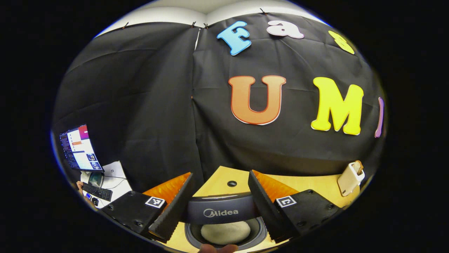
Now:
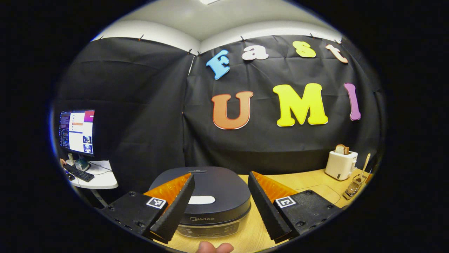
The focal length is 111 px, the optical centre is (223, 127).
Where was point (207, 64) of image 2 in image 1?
[219, 36]
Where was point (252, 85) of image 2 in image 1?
[284, 69]
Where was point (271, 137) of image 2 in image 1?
[301, 140]
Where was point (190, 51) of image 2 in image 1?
[194, 24]
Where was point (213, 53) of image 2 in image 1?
[225, 24]
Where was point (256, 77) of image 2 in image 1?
[290, 59]
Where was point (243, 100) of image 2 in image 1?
[272, 87]
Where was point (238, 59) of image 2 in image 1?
[261, 32]
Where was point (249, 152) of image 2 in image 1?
[274, 153]
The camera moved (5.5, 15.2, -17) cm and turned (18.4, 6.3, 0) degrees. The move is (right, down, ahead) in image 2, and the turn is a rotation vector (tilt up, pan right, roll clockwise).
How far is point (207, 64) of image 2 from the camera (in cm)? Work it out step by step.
In image 1: (219, 36)
Lens distortion: too large to triangulate
Depth ≈ 91.0 cm
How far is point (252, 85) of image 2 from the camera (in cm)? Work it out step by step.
In image 1: (284, 69)
Lens distortion: too large to triangulate
Depth ≈ 71.3 cm
